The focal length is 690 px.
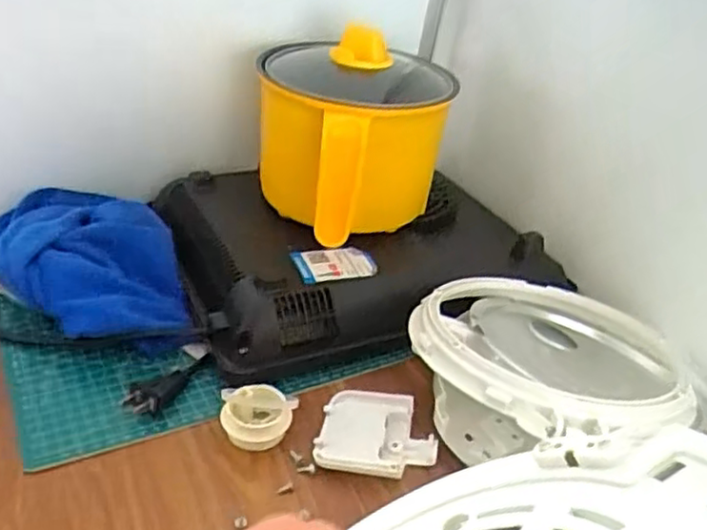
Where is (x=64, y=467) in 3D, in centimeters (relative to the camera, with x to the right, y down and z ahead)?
(-18.7, 13.1, 44.7)

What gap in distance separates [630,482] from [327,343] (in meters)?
0.373

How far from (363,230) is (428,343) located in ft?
0.489

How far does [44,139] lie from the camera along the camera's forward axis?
81.0cm

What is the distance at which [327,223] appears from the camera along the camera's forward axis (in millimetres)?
542

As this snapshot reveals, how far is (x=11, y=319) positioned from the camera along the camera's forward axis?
22.29 inches

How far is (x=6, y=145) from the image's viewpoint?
796 millimetres

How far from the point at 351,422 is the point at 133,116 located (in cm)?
41.9

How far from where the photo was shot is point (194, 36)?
1.839ft

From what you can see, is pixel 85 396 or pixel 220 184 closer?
pixel 85 396

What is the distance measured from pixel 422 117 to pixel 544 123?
186mm

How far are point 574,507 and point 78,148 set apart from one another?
77.1 cm

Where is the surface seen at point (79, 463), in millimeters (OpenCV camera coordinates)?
(-178, 129, 449)

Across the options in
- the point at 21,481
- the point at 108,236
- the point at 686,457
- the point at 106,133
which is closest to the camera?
the point at 686,457

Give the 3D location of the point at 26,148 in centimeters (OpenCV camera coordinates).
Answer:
(-39.3, -14.0, 83.0)

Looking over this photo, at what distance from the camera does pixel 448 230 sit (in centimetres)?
65.4

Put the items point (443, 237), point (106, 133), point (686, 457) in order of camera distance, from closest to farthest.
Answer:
point (686, 457) < point (443, 237) < point (106, 133)

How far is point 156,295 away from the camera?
0.548 metres

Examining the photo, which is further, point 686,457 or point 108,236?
point 108,236

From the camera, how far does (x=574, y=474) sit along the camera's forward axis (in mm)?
209

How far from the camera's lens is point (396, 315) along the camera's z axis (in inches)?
22.10

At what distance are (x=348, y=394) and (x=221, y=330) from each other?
0.354 feet

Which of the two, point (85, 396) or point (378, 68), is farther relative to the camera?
point (378, 68)
